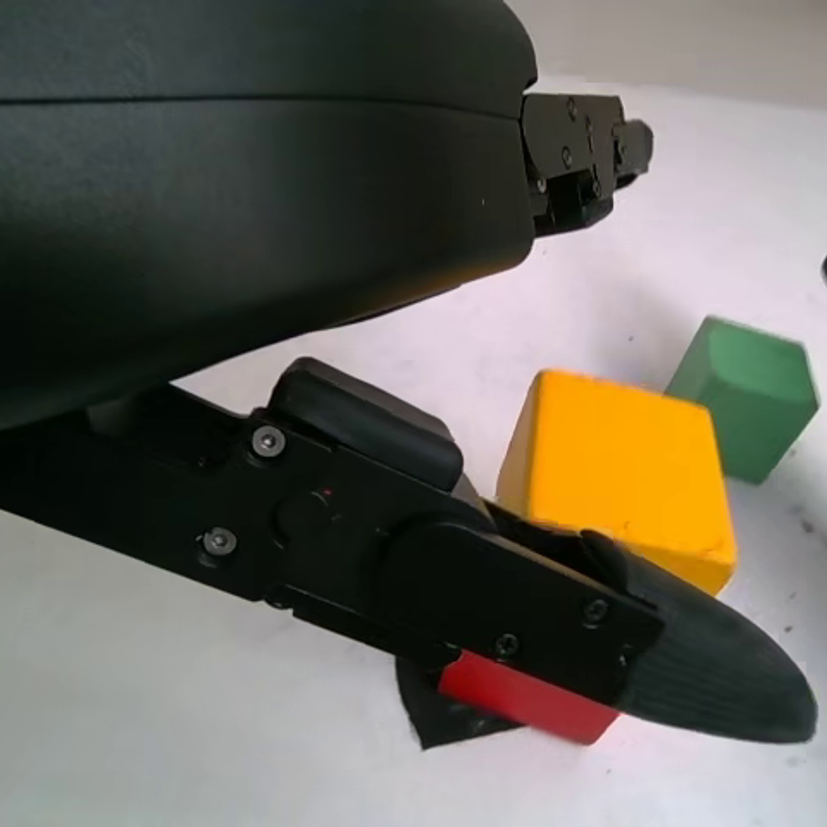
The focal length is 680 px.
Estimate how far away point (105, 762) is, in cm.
17.1
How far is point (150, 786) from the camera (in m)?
0.170
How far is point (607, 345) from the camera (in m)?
0.347
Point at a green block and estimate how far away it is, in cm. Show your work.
Position in the image: (750, 391)
Edge pixels: (684, 356), (800, 434)
Apparent span = sqrt((800 - 684)^2 + (434 - 356)^2) = 140 px
Physical span ≈ 5.9 cm
Depth = focal length * physical span / apparent span = 680 * 5.9 / 140 = 28.7 cm
